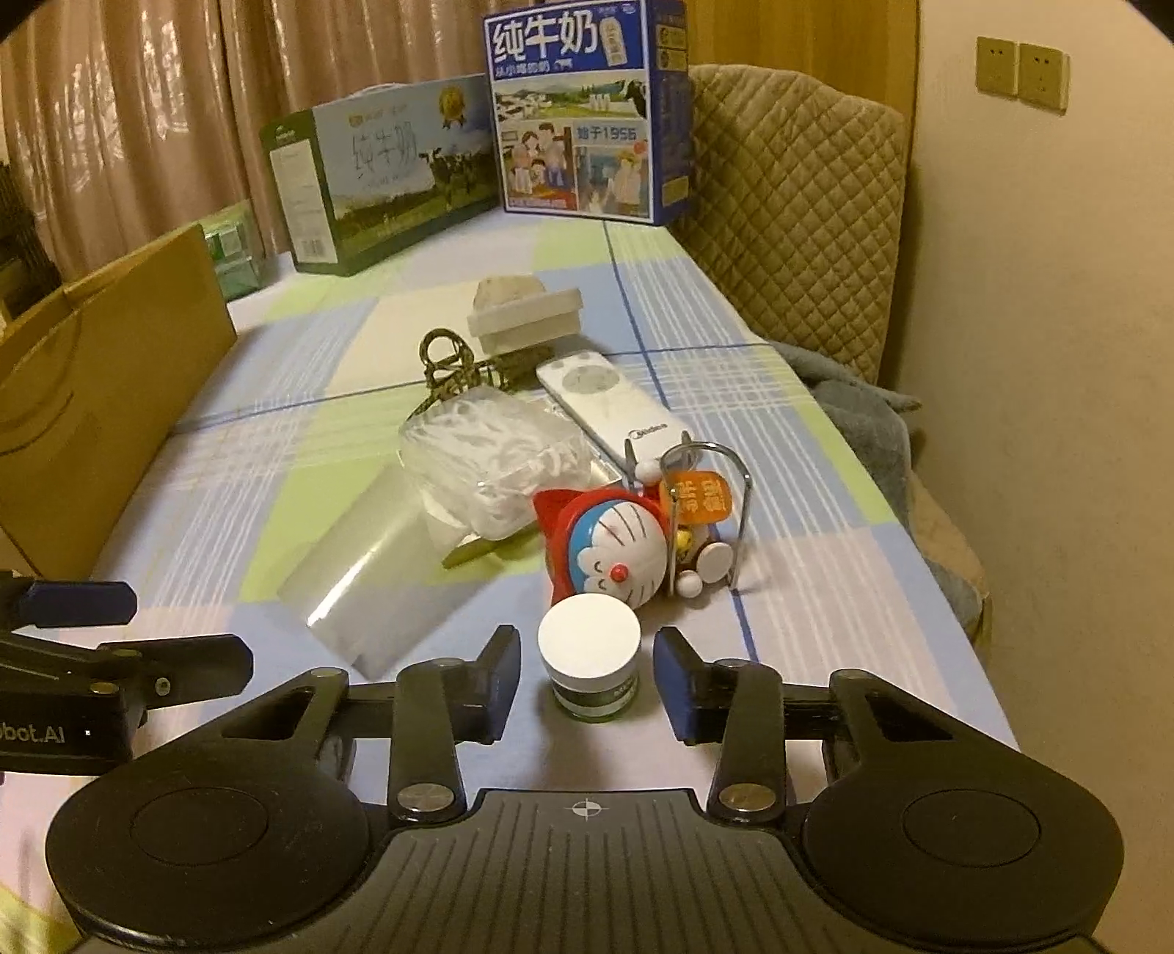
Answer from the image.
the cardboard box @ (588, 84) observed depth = 18 in
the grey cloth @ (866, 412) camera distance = 26 in
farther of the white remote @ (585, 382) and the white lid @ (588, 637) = the white remote
